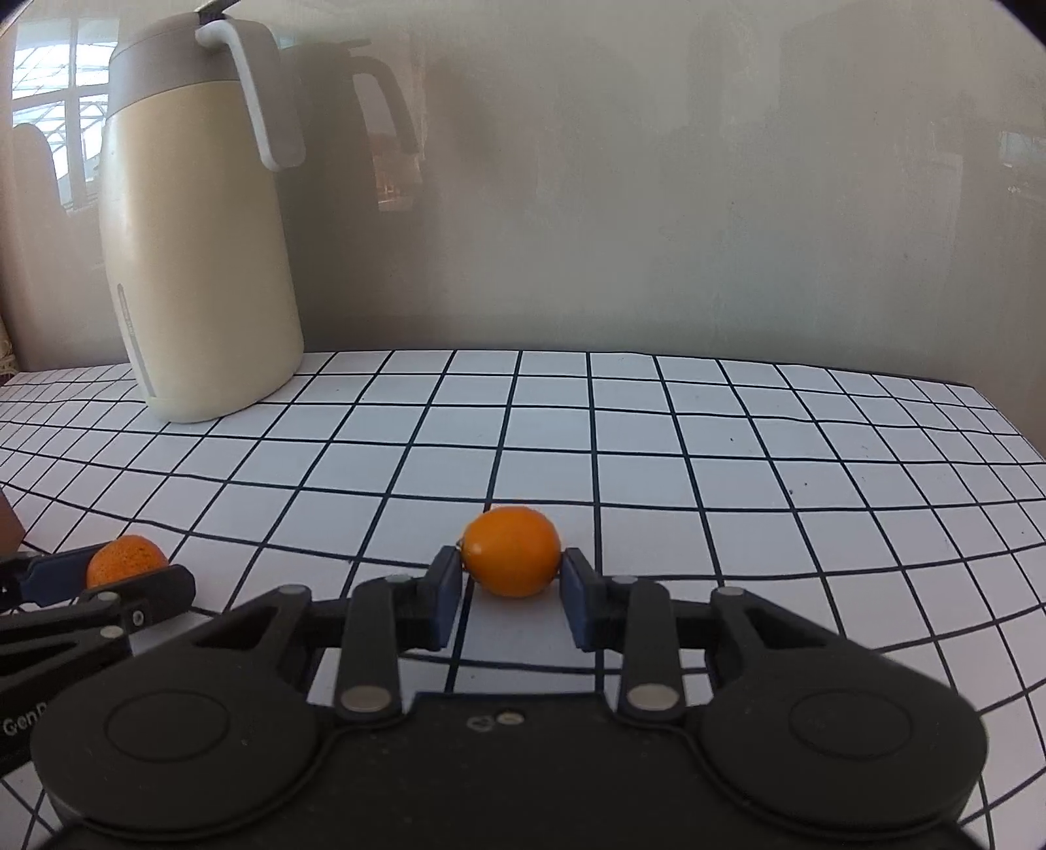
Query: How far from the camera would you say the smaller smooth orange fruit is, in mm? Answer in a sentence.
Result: I'd say 134 mm.
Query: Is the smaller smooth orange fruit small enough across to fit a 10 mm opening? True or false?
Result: False
